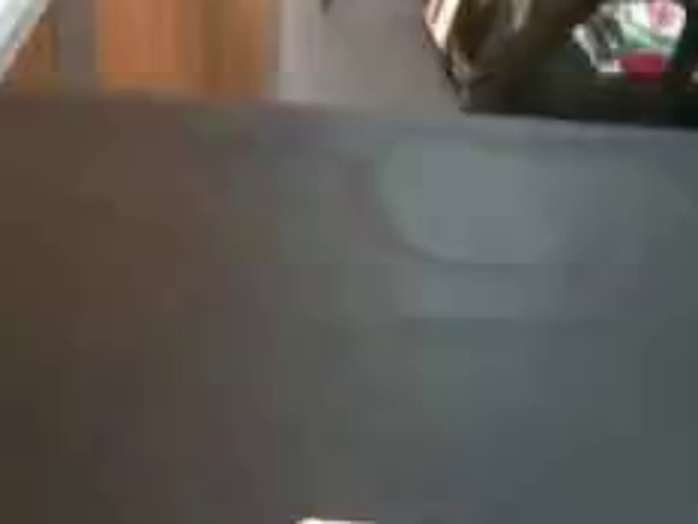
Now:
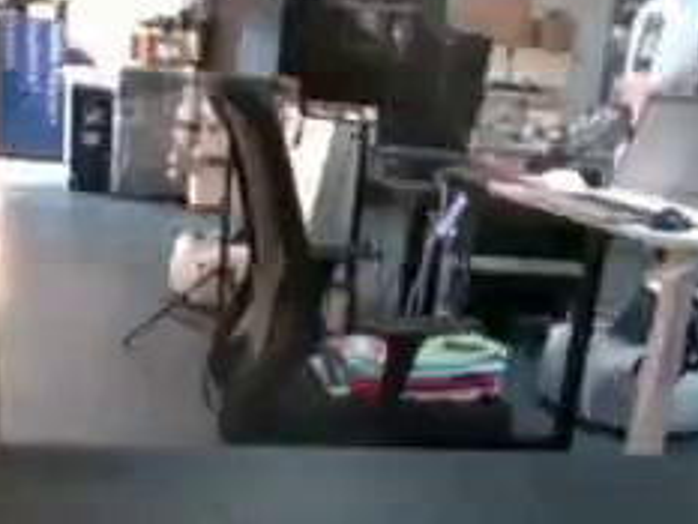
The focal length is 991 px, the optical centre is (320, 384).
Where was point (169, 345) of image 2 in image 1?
[372, 11]
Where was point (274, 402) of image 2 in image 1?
[538, 77]
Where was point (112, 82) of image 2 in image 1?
out of view
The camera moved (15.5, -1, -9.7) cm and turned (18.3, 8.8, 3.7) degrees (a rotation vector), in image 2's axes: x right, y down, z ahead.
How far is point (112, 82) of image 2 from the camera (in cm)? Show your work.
In image 1: out of view, so can't triangulate
Depth by eye ≈ 608.6 cm
